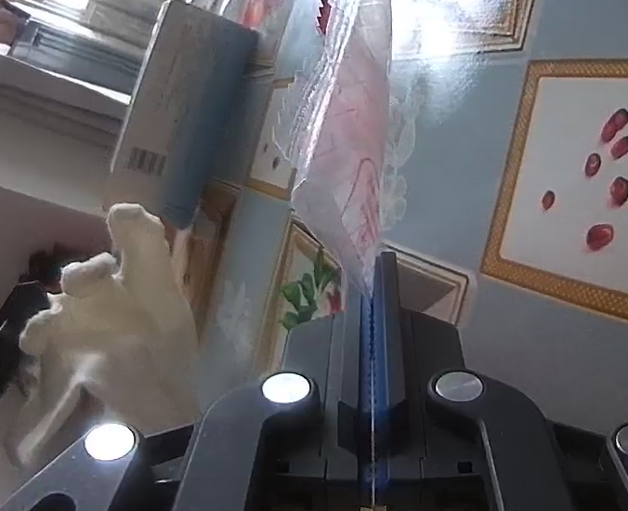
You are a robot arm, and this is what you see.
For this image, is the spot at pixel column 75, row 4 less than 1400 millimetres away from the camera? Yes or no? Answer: no
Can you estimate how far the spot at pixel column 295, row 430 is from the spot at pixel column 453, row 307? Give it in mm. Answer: 111
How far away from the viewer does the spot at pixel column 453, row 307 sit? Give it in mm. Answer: 184
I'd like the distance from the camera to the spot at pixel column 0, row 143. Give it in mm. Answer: 1313
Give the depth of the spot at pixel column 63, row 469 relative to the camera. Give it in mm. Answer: 72
